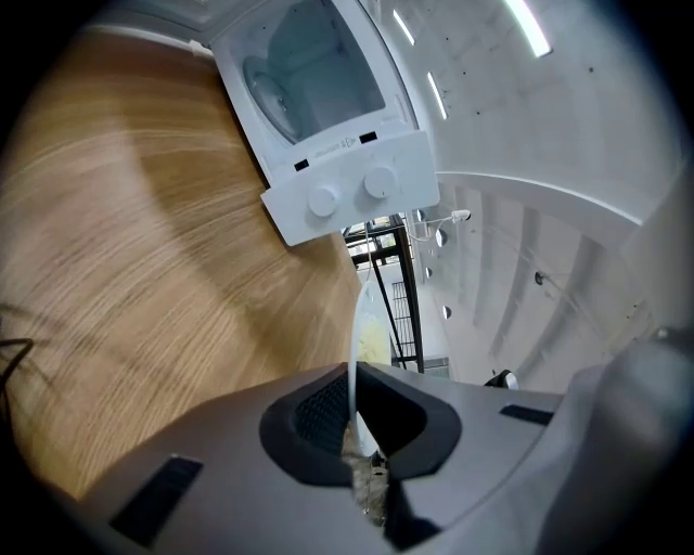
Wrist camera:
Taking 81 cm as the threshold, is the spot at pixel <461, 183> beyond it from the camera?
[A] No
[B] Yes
[B]
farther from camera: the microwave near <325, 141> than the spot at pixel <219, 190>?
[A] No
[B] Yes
[B]
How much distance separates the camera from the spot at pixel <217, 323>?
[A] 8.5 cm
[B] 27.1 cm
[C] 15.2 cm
[C]
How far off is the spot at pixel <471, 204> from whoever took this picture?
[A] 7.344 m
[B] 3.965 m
[B]
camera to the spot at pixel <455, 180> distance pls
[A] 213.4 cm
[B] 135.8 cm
[A]
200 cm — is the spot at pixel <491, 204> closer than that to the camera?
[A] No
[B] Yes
[A]
